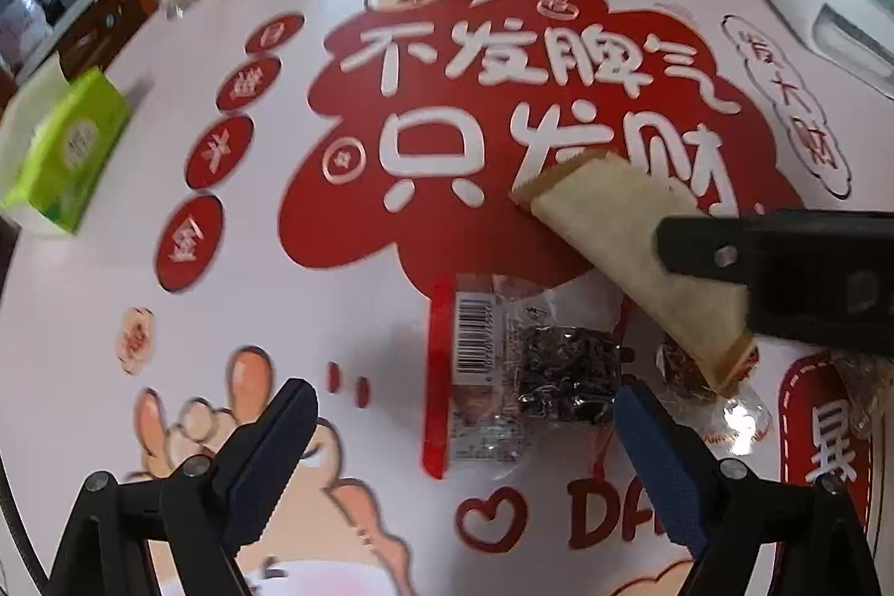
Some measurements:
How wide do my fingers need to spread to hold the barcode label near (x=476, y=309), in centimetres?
1.8
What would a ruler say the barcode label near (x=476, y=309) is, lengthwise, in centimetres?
4.0
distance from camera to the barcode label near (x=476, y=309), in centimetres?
17.1
